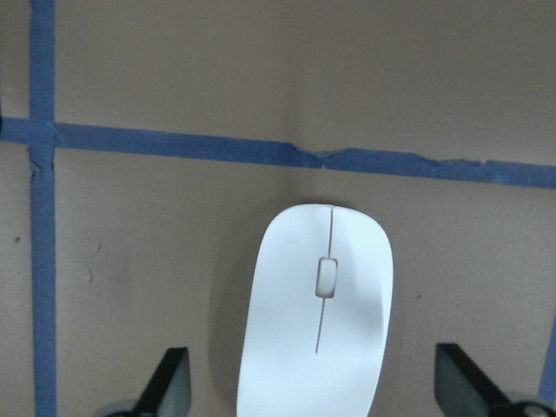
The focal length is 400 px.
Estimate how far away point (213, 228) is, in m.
0.18
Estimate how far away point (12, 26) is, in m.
0.16
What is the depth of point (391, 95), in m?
0.17
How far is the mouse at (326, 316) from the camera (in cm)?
16.6
